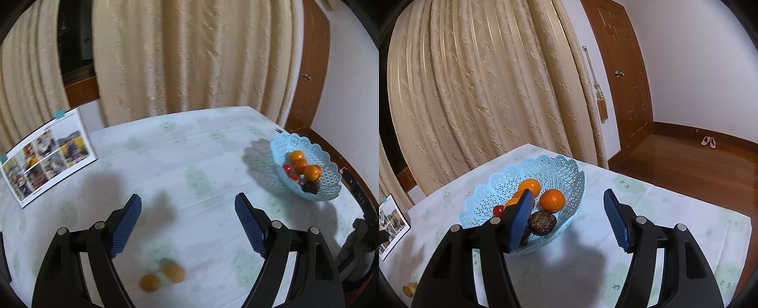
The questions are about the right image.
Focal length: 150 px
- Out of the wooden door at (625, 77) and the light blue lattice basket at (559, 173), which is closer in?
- the light blue lattice basket
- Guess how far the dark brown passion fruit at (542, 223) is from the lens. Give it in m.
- 0.174 m
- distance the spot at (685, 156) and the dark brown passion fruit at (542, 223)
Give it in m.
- 1.831 m
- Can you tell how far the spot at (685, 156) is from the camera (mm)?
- 1311 mm
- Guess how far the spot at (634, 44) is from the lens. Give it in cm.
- 143.3 cm
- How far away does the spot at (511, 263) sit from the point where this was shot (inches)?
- 5.6 in
